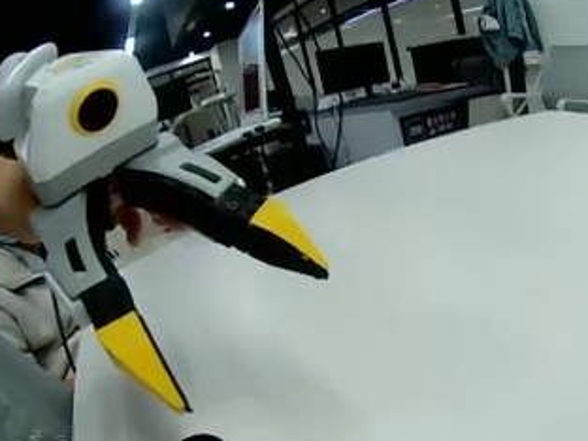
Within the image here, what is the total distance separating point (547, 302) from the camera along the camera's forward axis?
216 millimetres

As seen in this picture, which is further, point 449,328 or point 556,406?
point 449,328

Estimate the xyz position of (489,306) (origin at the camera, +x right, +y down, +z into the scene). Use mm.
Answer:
(127, 53, 234)

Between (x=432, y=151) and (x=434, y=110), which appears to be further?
(x=434, y=110)

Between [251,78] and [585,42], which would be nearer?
[251,78]

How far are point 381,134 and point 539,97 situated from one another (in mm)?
1025

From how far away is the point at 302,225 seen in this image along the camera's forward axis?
493mm

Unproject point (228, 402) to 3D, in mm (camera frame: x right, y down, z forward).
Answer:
(-43, 109, 225)

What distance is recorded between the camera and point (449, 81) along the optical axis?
2.814 meters

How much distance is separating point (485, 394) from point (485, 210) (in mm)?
260

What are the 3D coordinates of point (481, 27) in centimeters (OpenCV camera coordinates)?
(102.9, -122.9, 202.1)

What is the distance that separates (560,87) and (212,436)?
2.495 metres

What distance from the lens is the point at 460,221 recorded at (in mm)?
372

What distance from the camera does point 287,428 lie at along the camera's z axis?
0.190m

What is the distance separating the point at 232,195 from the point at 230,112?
4.293 metres

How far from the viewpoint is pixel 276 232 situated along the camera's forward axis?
0.200 m

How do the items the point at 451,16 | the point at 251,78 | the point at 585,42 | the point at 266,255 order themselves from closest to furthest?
the point at 266,255, the point at 251,78, the point at 585,42, the point at 451,16

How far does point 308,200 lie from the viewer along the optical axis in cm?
59.8

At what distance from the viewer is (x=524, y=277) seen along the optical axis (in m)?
0.250

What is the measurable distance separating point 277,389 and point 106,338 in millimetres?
114

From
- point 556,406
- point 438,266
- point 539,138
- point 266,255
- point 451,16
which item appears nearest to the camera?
point 556,406

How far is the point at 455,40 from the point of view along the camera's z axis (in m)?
2.847

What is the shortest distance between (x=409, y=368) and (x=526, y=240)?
17.8 centimetres
